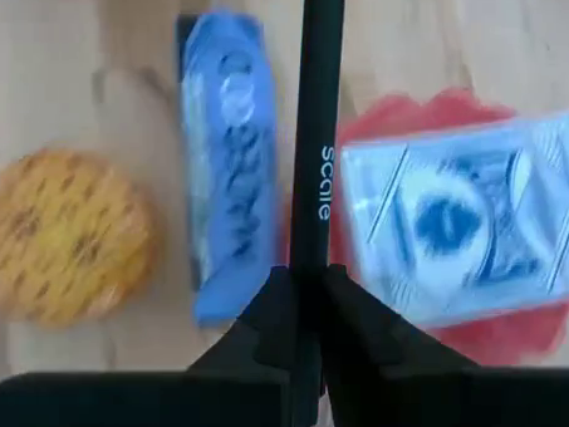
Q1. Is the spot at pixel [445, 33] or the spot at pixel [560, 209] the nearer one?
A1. The spot at pixel [560, 209].

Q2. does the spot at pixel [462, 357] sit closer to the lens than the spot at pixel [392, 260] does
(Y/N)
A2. Y.

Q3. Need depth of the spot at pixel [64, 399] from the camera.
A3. 33 millimeters.

